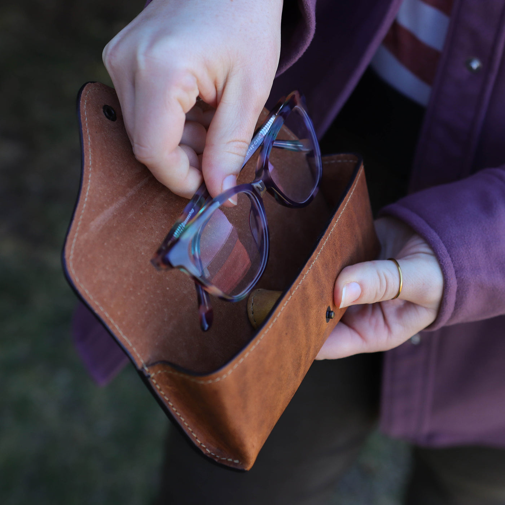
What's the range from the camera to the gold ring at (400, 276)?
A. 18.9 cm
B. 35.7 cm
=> B.
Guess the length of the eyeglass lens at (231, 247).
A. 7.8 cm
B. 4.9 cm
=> B.
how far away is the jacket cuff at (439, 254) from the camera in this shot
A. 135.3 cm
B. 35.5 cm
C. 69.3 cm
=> B.
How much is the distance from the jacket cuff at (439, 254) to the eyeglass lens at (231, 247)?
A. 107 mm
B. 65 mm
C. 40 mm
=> A.
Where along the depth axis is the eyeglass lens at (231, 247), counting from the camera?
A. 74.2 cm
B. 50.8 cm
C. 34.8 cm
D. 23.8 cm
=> C.
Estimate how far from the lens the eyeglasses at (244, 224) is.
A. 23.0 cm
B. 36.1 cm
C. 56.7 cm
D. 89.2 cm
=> B.
